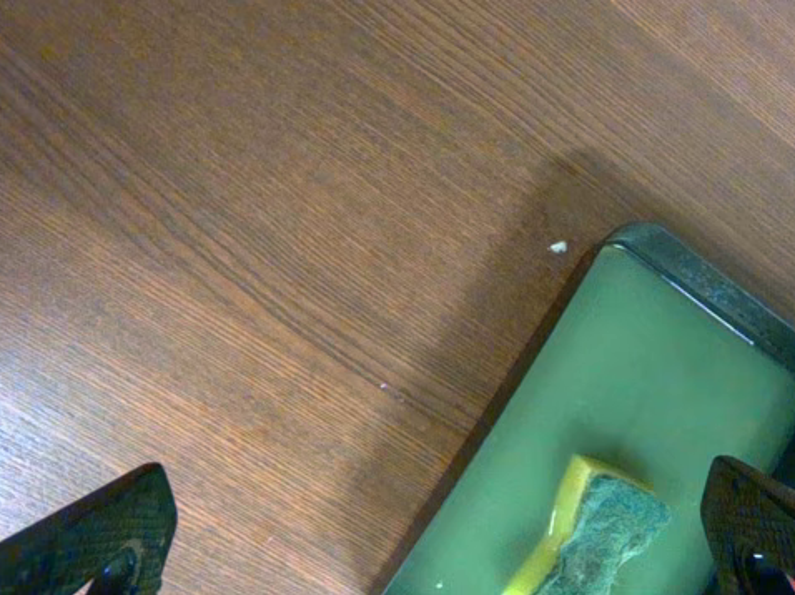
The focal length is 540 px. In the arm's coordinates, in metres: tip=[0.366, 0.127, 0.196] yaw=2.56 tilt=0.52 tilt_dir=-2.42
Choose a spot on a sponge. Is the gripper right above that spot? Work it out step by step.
Sponge: at (609, 514)
Spot straight below the gripper: (382, 378)
Offset right in the picture ≈ 0.121 m
Offset up in the picture ≈ -0.070 m
Picture right, in the arm's axes = (cos(yaw), sin(yaw)) = (cos(2.56), sin(2.56)) = (-0.836, 0.549)
Picture up, in the arm's axes = (-sin(yaw), cos(yaw)) = (-0.549, -0.836)
Move = offset right × picture right + offset up × picture up = 0.121 × (-0.836, 0.549) + (-0.070) × (-0.549, -0.836) = (-0.063, 0.125) m
Goal = tip + move = (0.366, 0.127) + (-0.063, 0.125) = (0.303, 0.252) m
Distance to move = √((-0.063)² + 0.125²) = 0.140 m
Lined up (within 0.02 m)? 0.140 ≥ 0.02, so no
